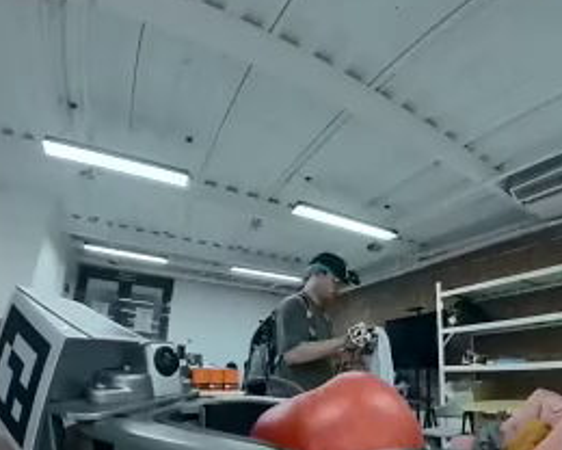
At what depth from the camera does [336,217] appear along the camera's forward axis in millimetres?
2854

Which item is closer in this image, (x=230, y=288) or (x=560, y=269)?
(x=560, y=269)

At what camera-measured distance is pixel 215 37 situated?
1.668 meters

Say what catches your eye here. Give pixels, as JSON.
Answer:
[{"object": "apple", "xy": [336, 418]}]

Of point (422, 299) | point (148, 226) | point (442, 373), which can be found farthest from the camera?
point (148, 226)

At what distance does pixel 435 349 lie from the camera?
3044mm

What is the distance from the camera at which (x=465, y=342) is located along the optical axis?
2.883 m

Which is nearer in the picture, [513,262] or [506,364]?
[506,364]

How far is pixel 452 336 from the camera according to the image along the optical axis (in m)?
2.961

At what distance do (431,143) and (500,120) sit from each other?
0.525m

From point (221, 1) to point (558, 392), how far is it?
367.4cm

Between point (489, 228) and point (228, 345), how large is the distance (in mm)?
3796

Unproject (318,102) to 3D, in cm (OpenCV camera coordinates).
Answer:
(20.8, -79.6, 215.4)

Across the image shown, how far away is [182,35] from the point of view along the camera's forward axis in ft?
5.398

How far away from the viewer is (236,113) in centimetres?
238.5

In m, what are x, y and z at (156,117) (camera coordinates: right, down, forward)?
(-0.924, -0.765, 2.523)

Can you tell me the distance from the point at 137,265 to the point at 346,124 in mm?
3734

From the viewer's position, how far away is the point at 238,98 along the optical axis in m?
2.252
